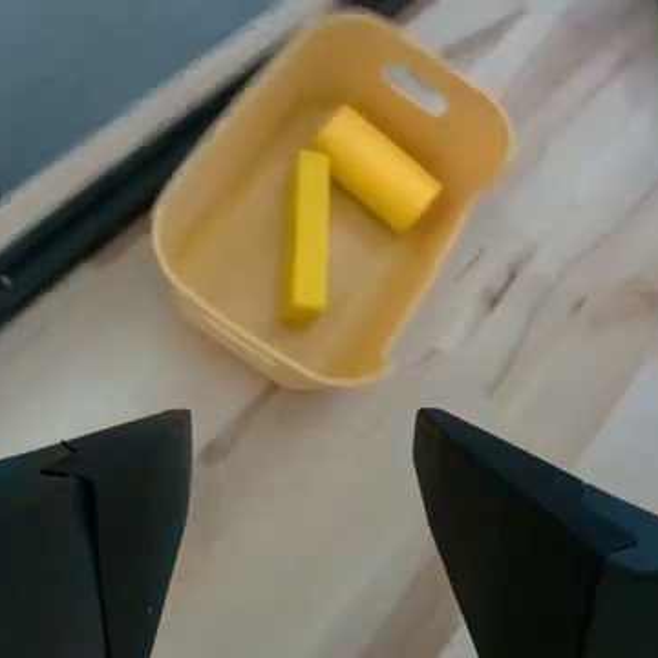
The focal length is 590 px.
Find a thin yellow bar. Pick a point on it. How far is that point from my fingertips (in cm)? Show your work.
Where the fingertips would meet: at (305, 438), depth ≈ 11.0 cm
Thin yellow bar: at (307, 233), depth ≈ 25.7 cm
Forward = object depth − fingertip depth = 25.7 − 11.0 = 14.7 cm
Right of the fingertips ≈ 1.5 cm
Down from the fingertips ≈ -6.3 cm
Total distance = √(forward² + right² + down²) = √(14.7² + 1.5² + (-6.3)²) = 16.1 cm
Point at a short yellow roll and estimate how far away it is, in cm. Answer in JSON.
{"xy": [379, 169], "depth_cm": 27.0}
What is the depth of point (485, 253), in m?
0.304
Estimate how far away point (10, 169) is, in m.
1.126
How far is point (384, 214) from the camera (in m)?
0.281
